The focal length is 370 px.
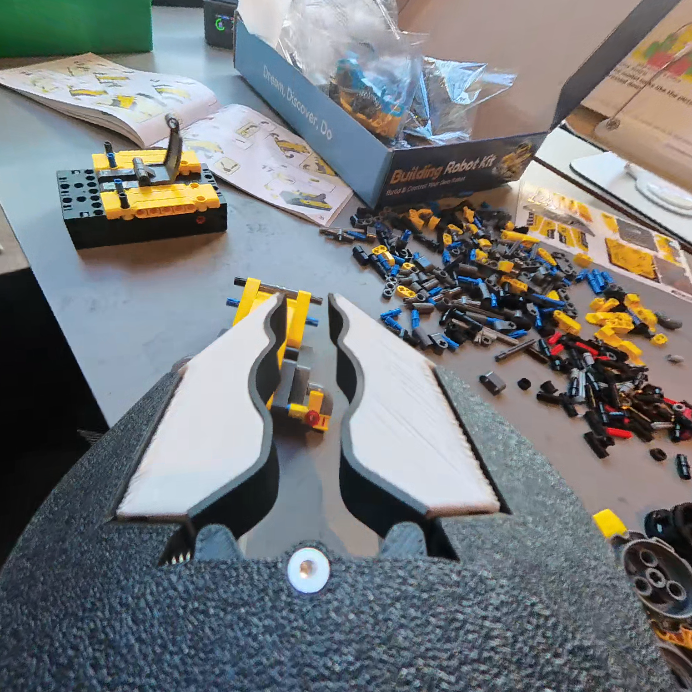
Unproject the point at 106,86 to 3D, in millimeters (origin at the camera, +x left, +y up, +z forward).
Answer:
(245, 265, 340)

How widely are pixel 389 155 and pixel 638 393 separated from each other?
0.251 metres

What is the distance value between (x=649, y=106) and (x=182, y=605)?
584 millimetres

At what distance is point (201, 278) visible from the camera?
9.52 inches

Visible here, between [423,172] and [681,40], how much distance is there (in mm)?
323

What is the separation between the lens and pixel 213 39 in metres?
0.491

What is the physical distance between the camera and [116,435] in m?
0.073

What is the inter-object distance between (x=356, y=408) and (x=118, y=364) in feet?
0.542

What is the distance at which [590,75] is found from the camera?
37.9 cm

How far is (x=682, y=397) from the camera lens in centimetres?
29.8

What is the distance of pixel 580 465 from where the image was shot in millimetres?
236

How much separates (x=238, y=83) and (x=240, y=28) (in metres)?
0.055

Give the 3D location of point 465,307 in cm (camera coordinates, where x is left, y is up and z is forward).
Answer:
(-8.7, 3.0, 28.3)

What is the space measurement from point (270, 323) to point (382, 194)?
0.256m

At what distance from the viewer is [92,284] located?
0.706 ft

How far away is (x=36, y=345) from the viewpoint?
312 millimetres

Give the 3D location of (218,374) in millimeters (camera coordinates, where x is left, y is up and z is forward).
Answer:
(34, -7, 92)

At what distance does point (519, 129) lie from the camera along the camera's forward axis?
1.425 ft
